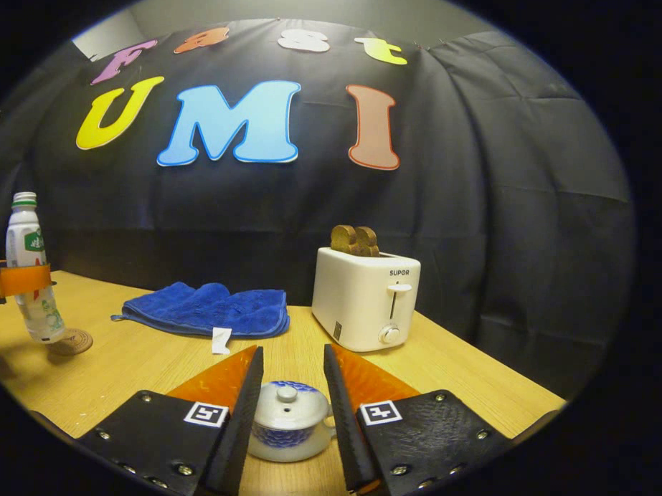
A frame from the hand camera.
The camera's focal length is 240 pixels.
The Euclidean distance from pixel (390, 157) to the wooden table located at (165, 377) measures 697 mm.
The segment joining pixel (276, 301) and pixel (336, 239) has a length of 180 mm.
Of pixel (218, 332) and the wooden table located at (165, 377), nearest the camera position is the wooden table located at (165, 377).
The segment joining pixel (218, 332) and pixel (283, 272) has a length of 253 mm.
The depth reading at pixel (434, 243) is 575 mm.
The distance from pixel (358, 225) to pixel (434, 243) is 221 mm.
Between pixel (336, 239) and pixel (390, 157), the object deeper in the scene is pixel (390, 157).
